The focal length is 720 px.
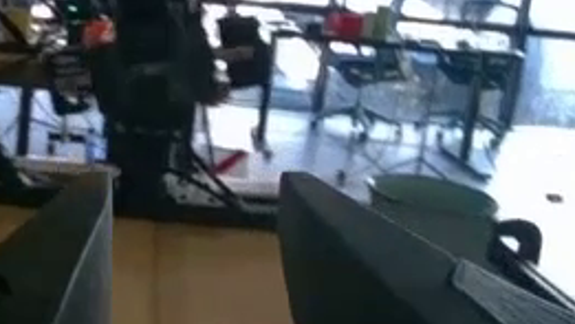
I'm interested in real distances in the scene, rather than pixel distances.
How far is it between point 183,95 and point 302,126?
381.0cm

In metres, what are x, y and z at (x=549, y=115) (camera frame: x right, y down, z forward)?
(1.550, -0.298, 4.729)

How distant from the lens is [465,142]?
4691 mm

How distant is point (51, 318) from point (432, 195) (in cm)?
63.4

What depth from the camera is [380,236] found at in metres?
0.086

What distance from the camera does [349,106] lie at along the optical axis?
180.16 inches

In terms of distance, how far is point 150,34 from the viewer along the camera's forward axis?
595 mm

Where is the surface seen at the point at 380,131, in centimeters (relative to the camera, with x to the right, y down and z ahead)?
(54.3, -20.0, 461.3)

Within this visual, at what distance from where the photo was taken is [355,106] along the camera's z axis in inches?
180.30

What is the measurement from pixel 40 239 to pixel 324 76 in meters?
4.475

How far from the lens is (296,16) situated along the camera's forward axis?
14.574 ft

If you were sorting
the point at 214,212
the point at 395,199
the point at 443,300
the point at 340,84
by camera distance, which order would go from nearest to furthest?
the point at 443,300 → the point at 395,199 → the point at 214,212 → the point at 340,84

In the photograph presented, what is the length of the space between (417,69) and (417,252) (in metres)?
4.599

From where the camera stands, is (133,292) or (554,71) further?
(554,71)

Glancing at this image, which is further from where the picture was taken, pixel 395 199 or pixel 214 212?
pixel 214 212

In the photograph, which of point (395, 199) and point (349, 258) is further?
point (395, 199)

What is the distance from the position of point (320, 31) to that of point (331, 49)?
12.7 cm

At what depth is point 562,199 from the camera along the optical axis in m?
4.239

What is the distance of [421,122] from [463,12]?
713 millimetres

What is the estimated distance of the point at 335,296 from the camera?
0.087 metres

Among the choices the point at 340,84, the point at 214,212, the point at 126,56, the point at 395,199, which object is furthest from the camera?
the point at 340,84

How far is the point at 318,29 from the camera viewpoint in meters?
4.474

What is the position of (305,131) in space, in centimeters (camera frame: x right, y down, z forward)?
(8.8, -18.9, 436.2)
